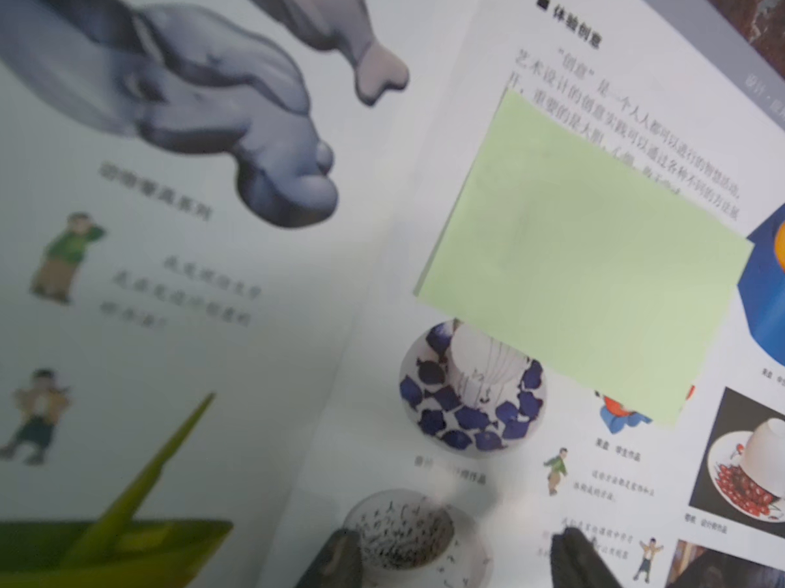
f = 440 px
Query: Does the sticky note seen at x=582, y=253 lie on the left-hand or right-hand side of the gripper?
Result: In this image, the sticky note seen at x=582, y=253 sits on the gripper's right.
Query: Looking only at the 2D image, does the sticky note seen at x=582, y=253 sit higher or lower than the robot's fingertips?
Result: In the 2D image, the sticky note seen at x=582, y=253 appears higher than the robot's fingertips.
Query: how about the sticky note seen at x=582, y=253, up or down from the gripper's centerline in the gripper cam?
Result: In this camera frame, the fingers aim at the sticky note seen at x=582, y=253 once they move up.
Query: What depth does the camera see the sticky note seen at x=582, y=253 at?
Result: The camera is separated from the sticky note seen at x=582, y=253 by 11.3 cm.
